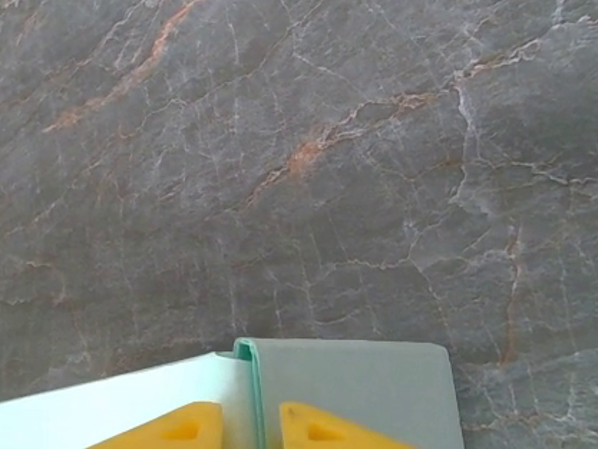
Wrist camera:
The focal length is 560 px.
Looking at this photo, what's the depth of point x=339, y=406, in centimetres? Just the number.
11.5
Farther one, point x=419, y=263 or point x=17, y=12?
point x=17, y=12
How far is point x=471, y=256 from me, looking through this camera, in centimetres? Just the number.
18.0
